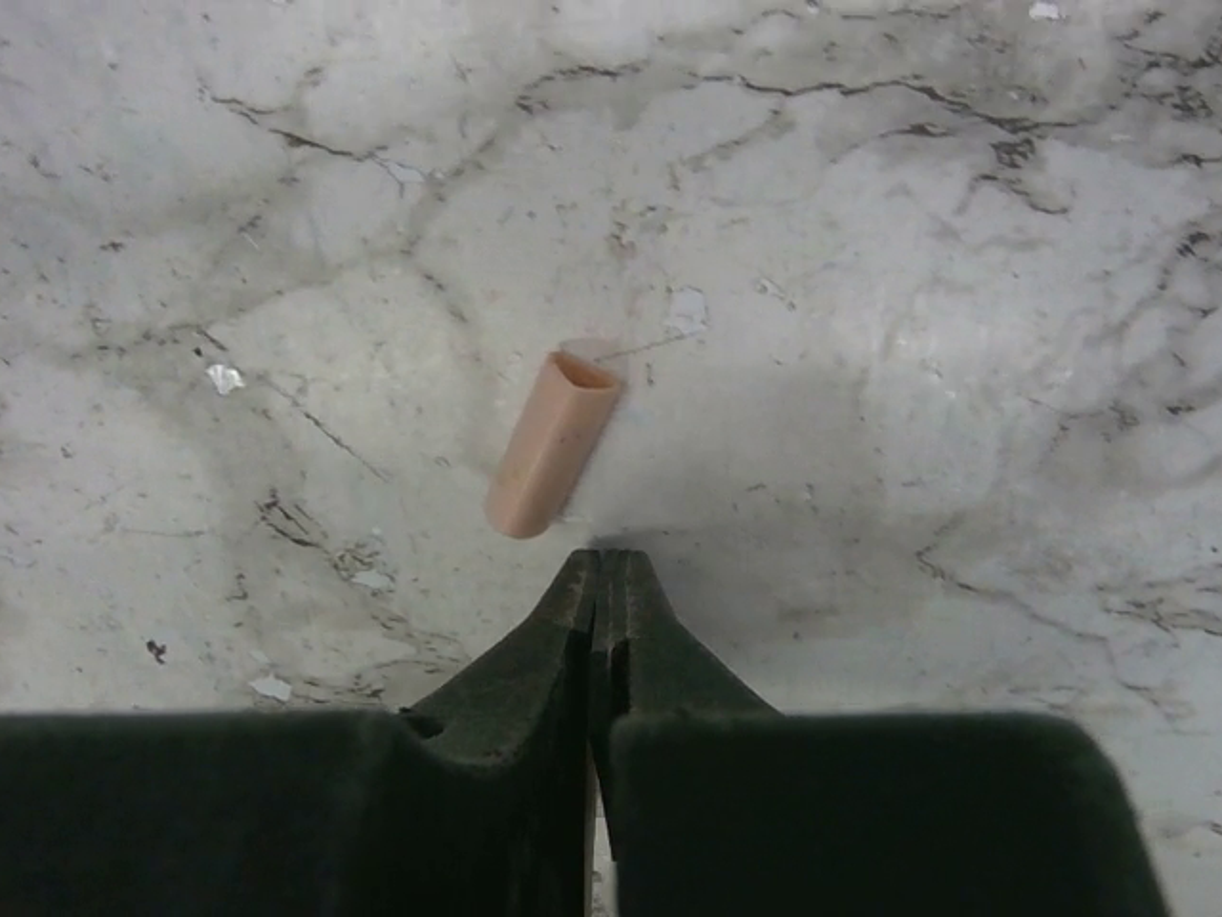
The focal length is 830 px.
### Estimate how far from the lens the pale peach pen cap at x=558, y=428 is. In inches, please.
~5.3 inches

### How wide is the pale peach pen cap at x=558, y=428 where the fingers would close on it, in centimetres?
~1.3 centimetres

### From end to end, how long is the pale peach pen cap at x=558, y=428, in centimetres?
~3.4 centimetres

